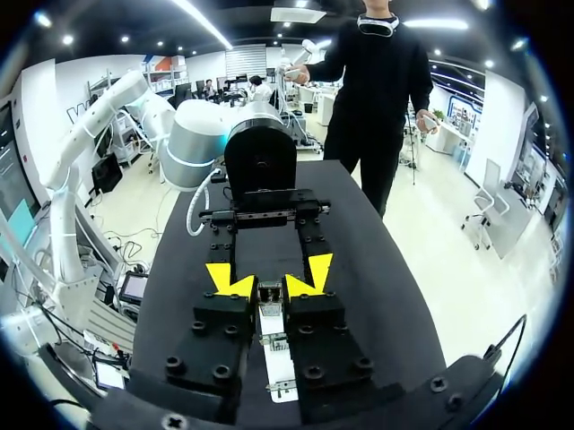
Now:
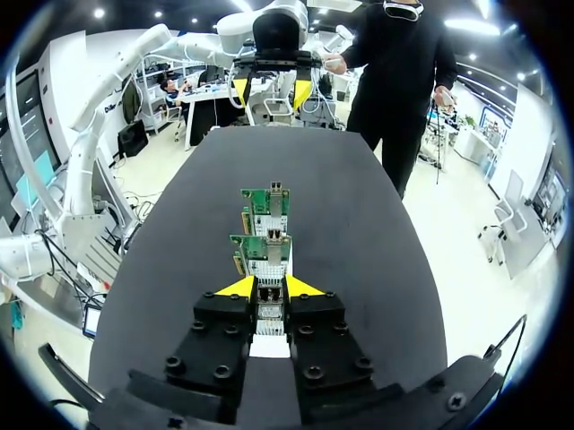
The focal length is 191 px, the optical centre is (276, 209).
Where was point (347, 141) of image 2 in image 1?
[327, 169]
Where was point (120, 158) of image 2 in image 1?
[96, 194]
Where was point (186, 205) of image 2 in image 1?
[183, 271]
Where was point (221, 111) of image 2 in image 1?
hidden
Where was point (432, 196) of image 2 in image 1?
[411, 198]
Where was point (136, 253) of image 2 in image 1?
[147, 326]
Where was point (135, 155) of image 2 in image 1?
[111, 190]
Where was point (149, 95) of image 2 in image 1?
[119, 126]
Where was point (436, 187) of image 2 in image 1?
[413, 188]
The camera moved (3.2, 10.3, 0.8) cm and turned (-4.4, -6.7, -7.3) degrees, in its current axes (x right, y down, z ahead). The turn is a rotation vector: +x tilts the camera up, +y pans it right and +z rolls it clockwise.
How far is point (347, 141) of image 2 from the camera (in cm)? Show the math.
In image 1: (327, 169)
Lens distortion: too large to triangulate
Estimated depth ≈ 68.5 cm
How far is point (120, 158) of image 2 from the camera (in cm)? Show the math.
In image 1: (96, 194)
Lens distortion: too large to triangulate
Estimated depth ≈ 245.2 cm
